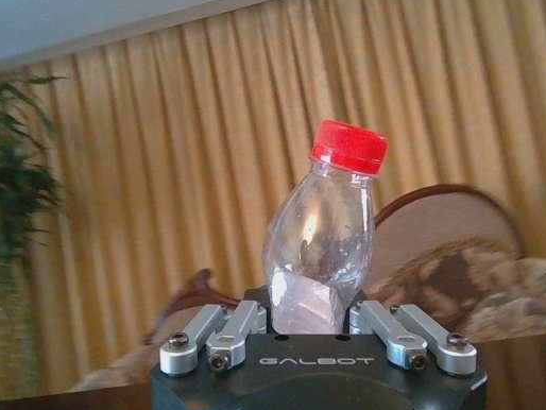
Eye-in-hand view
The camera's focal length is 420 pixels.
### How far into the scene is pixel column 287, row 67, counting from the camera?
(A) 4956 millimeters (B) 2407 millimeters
(B) 2407 millimeters

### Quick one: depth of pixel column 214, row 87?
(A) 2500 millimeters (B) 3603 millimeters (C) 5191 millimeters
(A) 2500 millimeters

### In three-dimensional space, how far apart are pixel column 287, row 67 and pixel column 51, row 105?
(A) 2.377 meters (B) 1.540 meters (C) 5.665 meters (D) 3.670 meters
(B) 1.540 meters

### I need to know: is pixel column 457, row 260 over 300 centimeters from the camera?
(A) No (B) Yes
(A) No

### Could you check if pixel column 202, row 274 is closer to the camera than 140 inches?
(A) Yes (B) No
(A) Yes

